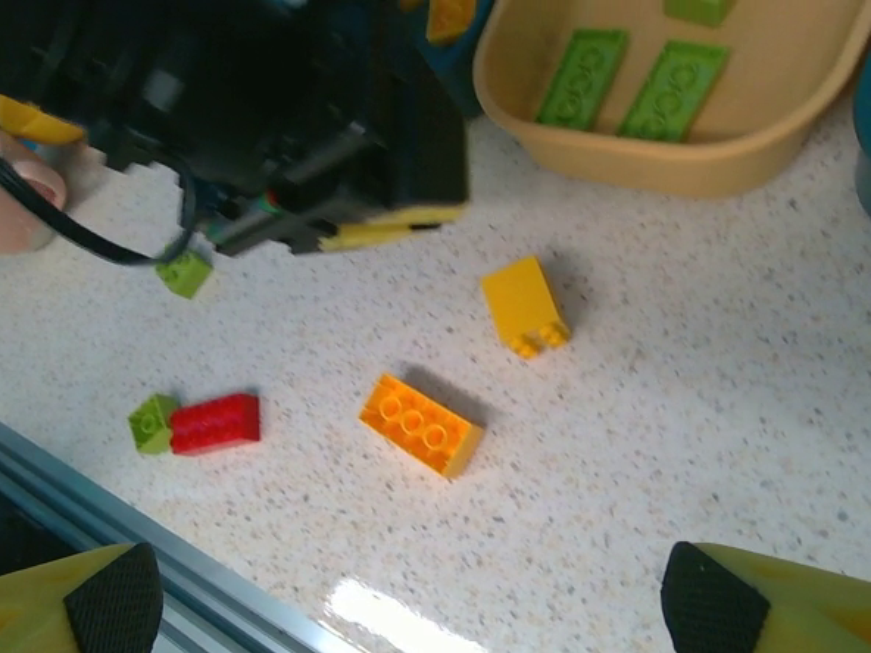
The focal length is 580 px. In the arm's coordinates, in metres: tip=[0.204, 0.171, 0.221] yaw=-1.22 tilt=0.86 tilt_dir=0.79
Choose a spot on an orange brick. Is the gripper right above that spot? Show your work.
Orange brick: pixel (421, 424)
Where the gripper would land: (610, 546)
Offset right in the image ≈ -0.088 m
Offset up in the image ≈ 0.064 m
Image right, in the arm's axes = (cos(yaw), sin(yaw)) = (cos(-1.22), sin(-1.22)) = (0.344, -0.939)
Image up, in the arm's axes = (-sin(yaw), cos(yaw)) = (0.939, 0.344)
Move = offset right × image right + offset up × image up = -0.088 × (0.344, -0.939) + 0.064 × (0.939, 0.344) = (0.030, 0.105) m
New position = tip + move = (0.204, 0.171) + (0.030, 0.105) = (0.234, 0.276) m
Distance to move = √(0.030² + 0.105²) = 0.109 m
Lined up (within 0.02 m)? 0.109 ≥ 0.02, so no
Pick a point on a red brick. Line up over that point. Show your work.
Red brick: pixel (215, 421)
Where the gripper would land: (610, 546)
Offset right in the image ≈ -0.241 m
Offset up in the image ≈ 0.081 m
Image right, in the arm's axes = (cos(yaw), sin(yaw)) = (cos(-1.22), sin(-1.22)) = (0.344, -0.939)
Image up, in the arm's axes = (-sin(yaw), cos(yaw)) = (0.939, 0.344)
Move = offset right × image right + offset up × image up = -0.241 × (0.344, -0.939) + 0.081 × (0.939, 0.344) = (-0.007, 0.254) m
New position = tip + move = (0.204, 0.171) + (-0.007, 0.254) = (0.197, 0.425) m
Distance to move = √((-0.007)² + 0.254²) = 0.254 m
Lined up before moving (within 0.02 m)? 0.254 ≥ 0.02, so no
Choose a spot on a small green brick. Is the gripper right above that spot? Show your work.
Small green brick: pixel (152, 421)
Where the gripper would land: (610, 546)
Offset right in the image ≈ -0.301 m
Offset up in the image ≈ 0.087 m
Image right, in the arm's axes = (cos(yaw), sin(yaw)) = (cos(-1.22), sin(-1.22)) = (0.344, -0.939)
Image up, in the arm's axes = (-sin(yaw), cos(yaw)) = (0.939, 0.344)
Move = offset right × image right + offset up × image up = -0.301 × (0.344, -0.939) + 0.087 × (0.939, 0.344) = (-0.022, 0.313) m
New position = tip + move = (0.204, 0.171) + (-0.022, 0.313) = (0.182, 0.484) m
Distance to move = √((-0.022)² + 0.313²) = 0.314 m
Lined up (within 0.02 m)? 0.314 ≥ 0.02, so no
